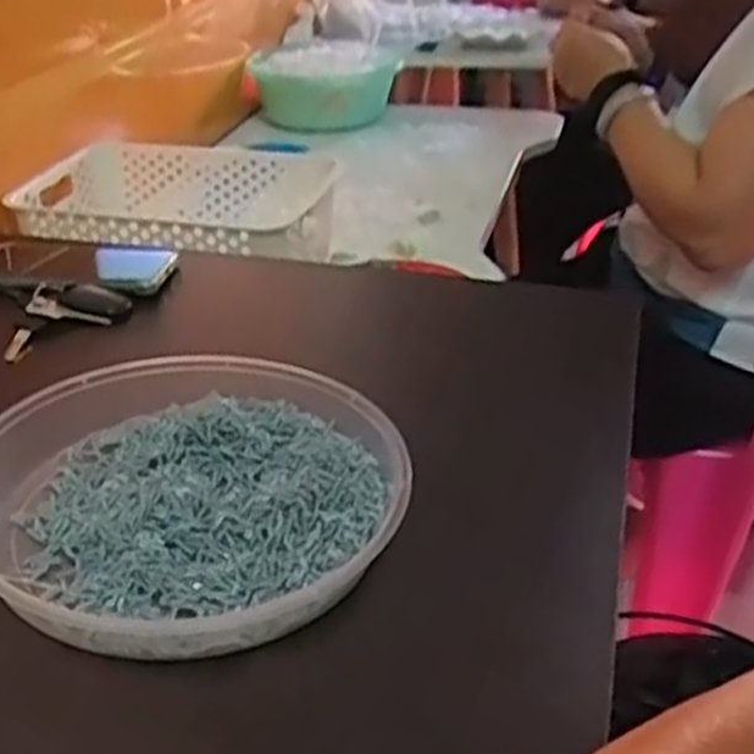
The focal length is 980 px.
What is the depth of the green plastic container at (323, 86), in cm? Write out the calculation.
Edge pixels: (245, 64), (401, 64)
Real size ≈ 24.2 cm
Size in the image = 401 - 245 = 156 px
Depth = focal length · real size / size in the image = 980 · 24.2 / 156 = 152.0 cm
